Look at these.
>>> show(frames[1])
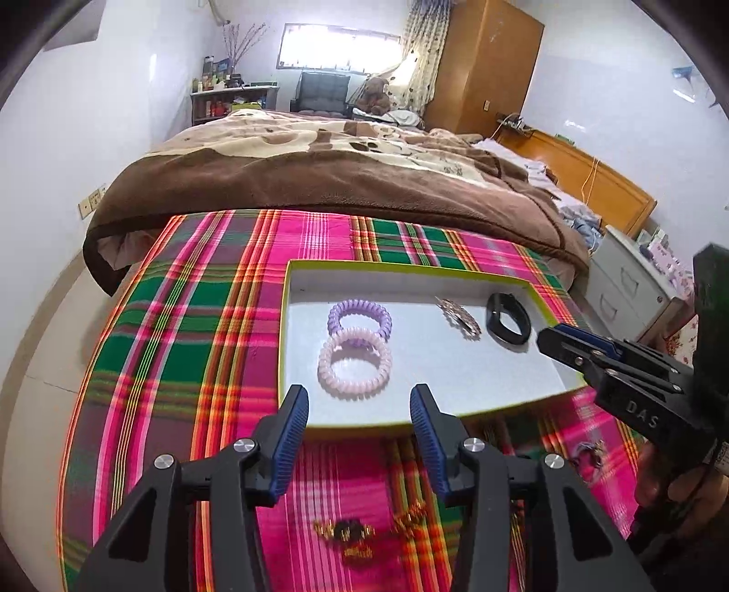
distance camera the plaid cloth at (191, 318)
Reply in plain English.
Roughly 0.212 metres from the viewpoint.
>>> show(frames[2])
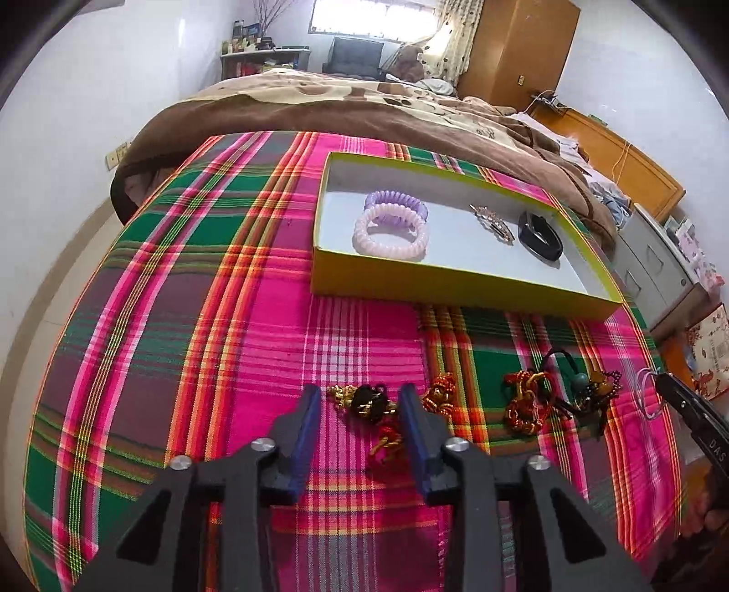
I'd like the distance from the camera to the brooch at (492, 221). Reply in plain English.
The camera is 0.247 metres from the brooch at (492, 221).
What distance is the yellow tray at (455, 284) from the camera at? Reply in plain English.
I'd estimate 0.155 metres.
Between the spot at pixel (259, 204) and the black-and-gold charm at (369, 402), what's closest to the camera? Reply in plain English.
The black-and-gold charm at (369, 402) is nearer the lens.
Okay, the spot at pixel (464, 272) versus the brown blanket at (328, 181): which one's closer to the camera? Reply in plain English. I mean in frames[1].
The nearer one is the spot at pixel (464, 272).
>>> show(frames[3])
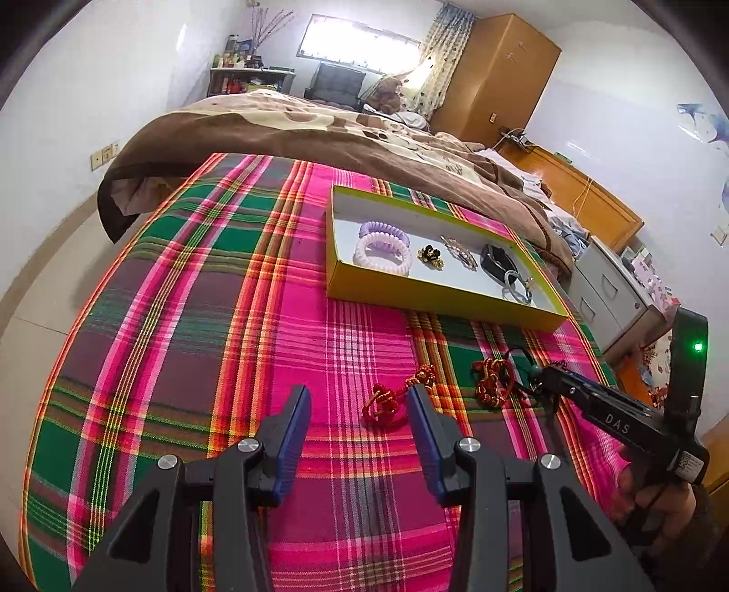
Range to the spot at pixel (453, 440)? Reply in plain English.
Close to 0.081 metres.
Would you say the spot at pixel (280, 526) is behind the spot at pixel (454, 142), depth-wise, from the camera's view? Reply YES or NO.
NO
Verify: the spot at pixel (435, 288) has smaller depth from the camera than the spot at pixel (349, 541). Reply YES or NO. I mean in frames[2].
NO
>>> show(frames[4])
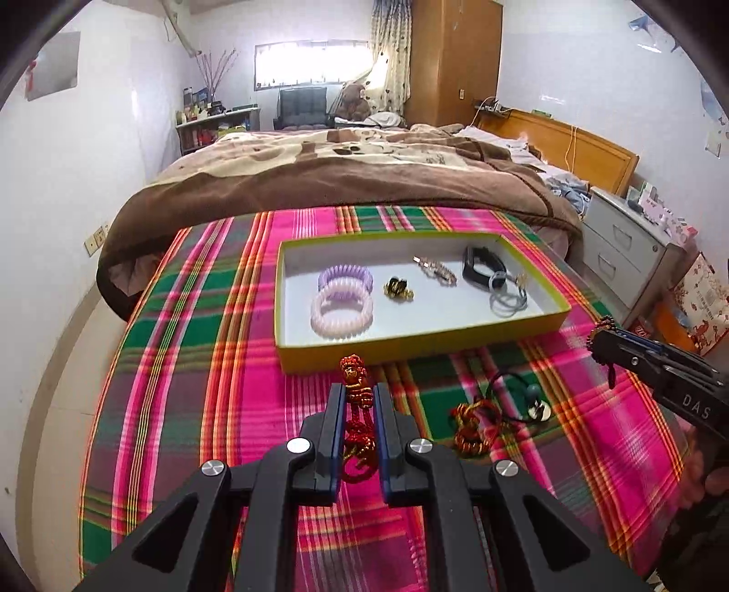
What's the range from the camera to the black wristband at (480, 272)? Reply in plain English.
The depth is 0.284 metres.
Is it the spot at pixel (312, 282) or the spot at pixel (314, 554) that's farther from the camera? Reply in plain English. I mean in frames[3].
The spot at pixel (312, 282), by depth.
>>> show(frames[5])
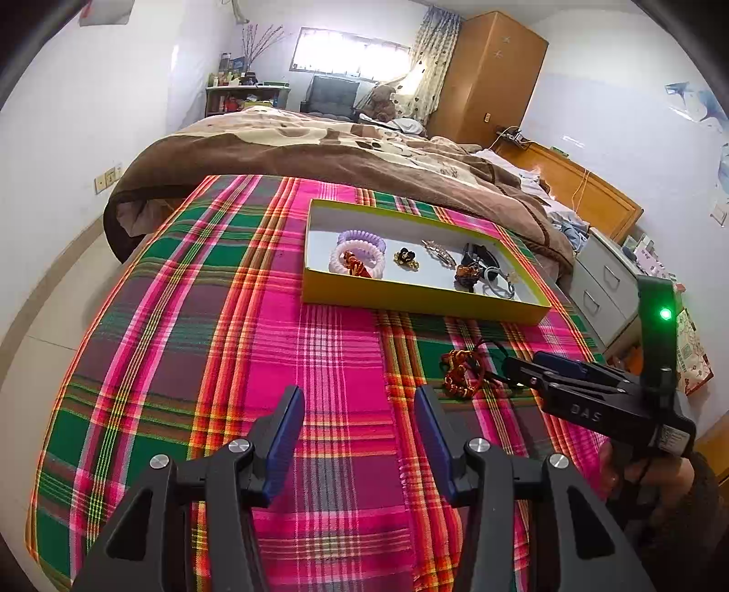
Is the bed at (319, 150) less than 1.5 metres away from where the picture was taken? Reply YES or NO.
YES
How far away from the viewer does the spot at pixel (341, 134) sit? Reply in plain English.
Approximately 1.009 metres.
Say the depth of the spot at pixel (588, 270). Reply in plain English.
Estimated at 0.852 metres.
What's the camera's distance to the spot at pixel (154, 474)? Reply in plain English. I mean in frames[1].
Estimated at 0.055 metres.
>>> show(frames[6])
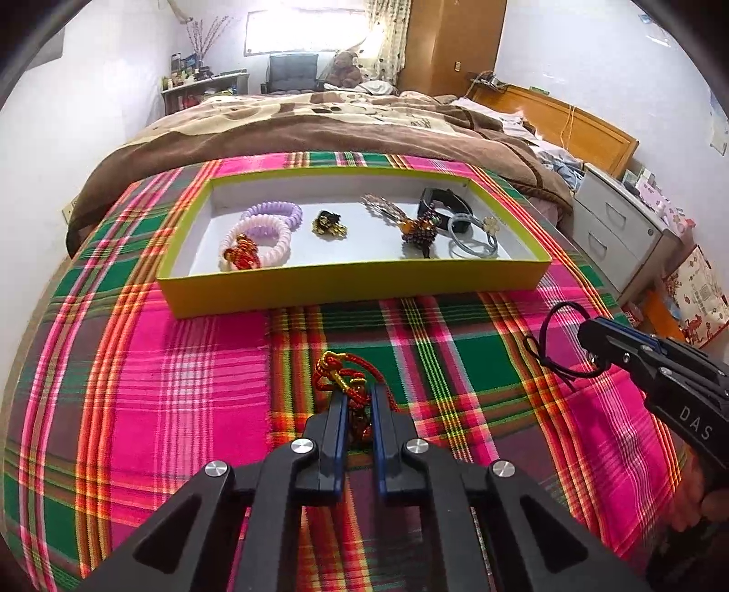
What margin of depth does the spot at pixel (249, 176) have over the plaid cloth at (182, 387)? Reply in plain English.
0.103 metres farther.
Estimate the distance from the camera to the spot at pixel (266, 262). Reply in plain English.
About 0.179 metres from the camera.
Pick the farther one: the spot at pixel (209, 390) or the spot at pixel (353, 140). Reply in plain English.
It's the spot at pixel (353, 140).
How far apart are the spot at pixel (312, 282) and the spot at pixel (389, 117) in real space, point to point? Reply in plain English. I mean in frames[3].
Just about 2.590 metres.
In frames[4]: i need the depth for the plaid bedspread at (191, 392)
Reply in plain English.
0.183 metres.
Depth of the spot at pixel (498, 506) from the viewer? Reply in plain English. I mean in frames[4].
Roughly 0.050 metres.
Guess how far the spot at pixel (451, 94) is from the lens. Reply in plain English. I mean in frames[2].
Its depth is about 1.870 metres.
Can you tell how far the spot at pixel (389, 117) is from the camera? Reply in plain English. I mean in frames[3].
It's roughly 2.057 metres from the lens.
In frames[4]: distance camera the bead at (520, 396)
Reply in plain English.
Maybe 0.195 metres.
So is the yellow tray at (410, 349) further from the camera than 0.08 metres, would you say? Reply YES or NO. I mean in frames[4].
YES
